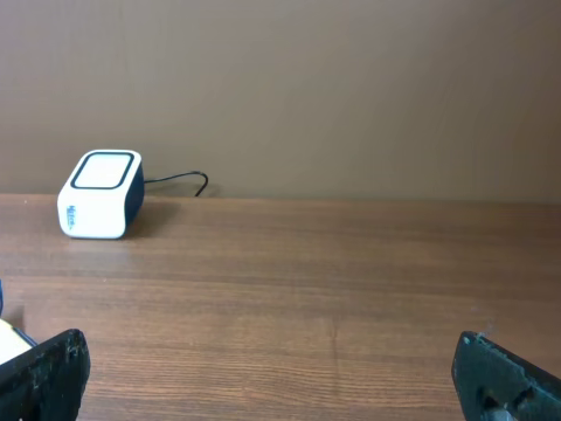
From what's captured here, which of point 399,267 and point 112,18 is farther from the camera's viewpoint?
point 112,18

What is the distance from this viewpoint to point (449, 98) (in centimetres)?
57.9

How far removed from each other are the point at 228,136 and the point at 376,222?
265mm

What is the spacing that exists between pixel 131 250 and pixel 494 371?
460 millimetres

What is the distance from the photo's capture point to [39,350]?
7.7 centimetres

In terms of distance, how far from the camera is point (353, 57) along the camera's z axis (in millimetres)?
553

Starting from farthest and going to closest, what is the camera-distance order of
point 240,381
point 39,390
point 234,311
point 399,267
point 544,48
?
point 544,48 → point 399,267 → point 234,311 → point 240,381 → point 39,390

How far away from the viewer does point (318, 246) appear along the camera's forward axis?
1.636 feet

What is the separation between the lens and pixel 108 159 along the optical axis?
1.752ft

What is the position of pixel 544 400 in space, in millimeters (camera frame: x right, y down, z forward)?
(45, 33, 66)

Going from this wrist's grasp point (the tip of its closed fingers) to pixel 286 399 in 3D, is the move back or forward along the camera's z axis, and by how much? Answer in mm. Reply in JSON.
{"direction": "forward", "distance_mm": 196}

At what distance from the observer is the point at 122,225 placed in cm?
48.8

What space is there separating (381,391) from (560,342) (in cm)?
19.2

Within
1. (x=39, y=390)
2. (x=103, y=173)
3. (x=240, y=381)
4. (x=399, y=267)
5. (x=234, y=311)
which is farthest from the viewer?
(x=103, y=173)

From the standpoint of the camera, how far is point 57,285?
1.335ft

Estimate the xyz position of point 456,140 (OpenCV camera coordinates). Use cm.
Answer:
(27.9, -11.0, 60.6)

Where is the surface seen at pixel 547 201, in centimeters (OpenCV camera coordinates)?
(45.3, -1.5, 65.0)

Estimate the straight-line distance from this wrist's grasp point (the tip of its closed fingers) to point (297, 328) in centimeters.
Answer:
27.8

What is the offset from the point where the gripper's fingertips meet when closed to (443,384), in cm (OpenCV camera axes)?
(13.5, 10.6, 21.5)

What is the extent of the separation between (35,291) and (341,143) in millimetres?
459

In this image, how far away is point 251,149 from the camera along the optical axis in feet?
1.999

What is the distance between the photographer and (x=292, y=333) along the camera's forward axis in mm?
355

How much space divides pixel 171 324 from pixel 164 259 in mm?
120

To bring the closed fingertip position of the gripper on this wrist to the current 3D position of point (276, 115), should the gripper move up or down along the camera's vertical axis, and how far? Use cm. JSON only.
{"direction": "up", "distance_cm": 18.2}

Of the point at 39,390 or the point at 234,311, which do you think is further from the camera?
the point at 234,311

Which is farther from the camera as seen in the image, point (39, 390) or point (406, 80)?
point (406, 80)

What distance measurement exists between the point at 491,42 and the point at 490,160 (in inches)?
7.10
